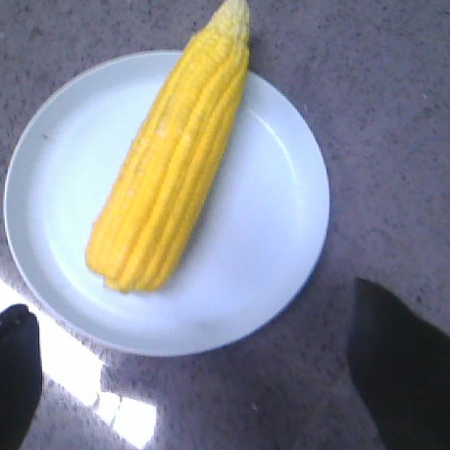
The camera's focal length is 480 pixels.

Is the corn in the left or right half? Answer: left
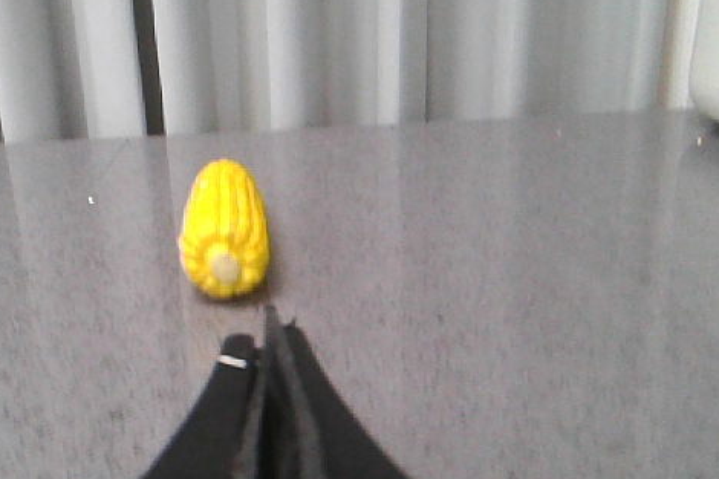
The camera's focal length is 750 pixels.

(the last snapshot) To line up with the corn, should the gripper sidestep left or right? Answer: left
